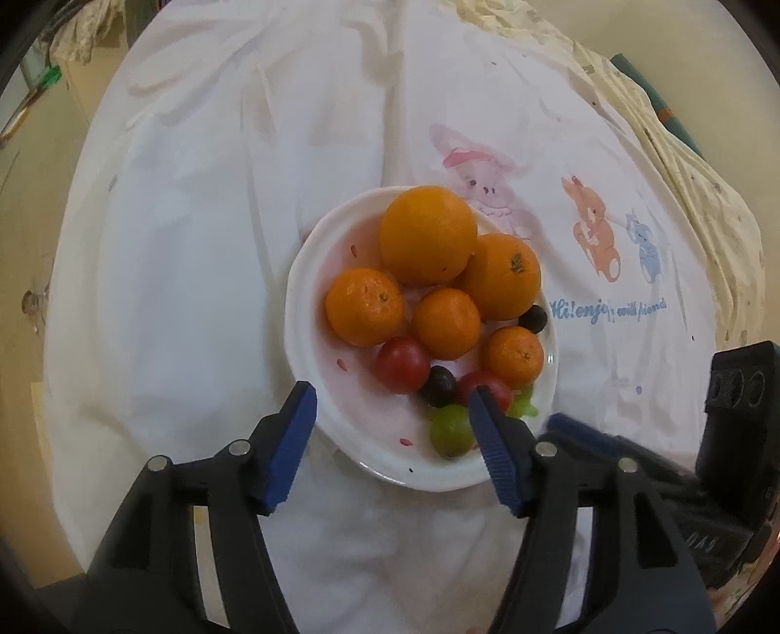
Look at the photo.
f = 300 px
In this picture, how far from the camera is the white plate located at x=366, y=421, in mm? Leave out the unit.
159
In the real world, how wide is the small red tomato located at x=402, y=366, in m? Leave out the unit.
0.032
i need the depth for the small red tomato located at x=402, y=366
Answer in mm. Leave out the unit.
162
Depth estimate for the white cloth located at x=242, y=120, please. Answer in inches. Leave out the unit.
6.5
